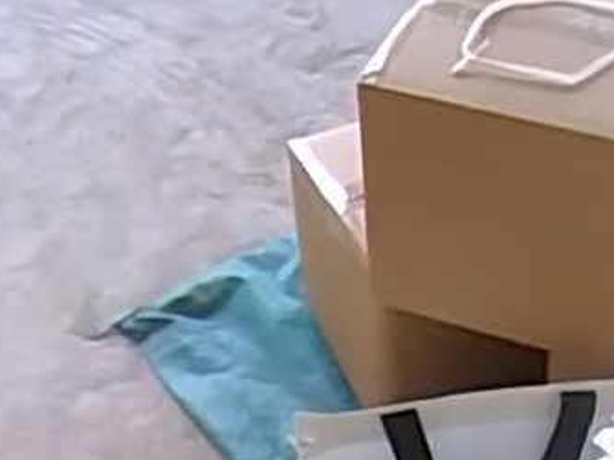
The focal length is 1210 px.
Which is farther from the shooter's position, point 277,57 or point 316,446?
point 277,57

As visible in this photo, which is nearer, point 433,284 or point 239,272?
point 433,284

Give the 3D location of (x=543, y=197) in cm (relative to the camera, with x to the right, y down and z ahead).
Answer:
(19.8, -2.8, 100.2)

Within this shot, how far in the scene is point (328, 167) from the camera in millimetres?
1357

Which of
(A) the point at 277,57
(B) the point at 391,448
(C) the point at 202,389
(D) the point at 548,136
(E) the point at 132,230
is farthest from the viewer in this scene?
(A) the point at 277,57

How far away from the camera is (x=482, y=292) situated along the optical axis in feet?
3.61

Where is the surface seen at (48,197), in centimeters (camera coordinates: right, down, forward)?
(-36.3, -4.5, 176.2)

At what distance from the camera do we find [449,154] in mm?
1023

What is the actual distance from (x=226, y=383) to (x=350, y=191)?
298 mm

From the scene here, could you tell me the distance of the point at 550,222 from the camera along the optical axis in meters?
1.02

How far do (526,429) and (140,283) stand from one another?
2.413 ft

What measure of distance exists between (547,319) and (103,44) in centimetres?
121.2

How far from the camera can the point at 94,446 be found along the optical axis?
141.9 cm

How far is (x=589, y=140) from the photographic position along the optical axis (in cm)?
94.0

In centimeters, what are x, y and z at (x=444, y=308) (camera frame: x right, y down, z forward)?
(13.0, 7.4, 113.2)

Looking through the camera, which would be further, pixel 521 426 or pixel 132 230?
pixel 132 230

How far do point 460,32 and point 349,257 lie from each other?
342 mm

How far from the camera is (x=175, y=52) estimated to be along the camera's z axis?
2.06 meters

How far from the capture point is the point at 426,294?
1.13 metres

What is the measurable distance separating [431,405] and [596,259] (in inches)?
7.78

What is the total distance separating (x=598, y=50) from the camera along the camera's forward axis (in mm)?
1007

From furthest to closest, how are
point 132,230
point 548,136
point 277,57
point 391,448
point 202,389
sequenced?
point 277,57 > point 132,230 > point 202,389 > point 391,448 > point 548,136

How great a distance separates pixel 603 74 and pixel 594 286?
0.19 metres
